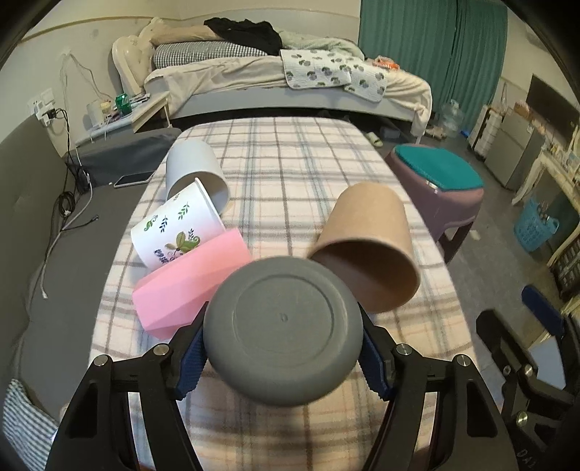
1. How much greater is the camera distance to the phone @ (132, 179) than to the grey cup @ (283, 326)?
Roughly 0.542 meters.
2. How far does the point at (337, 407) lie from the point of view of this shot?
That's 0.134 meters.
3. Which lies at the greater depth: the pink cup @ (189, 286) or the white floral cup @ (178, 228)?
The white floral cup is more distant.
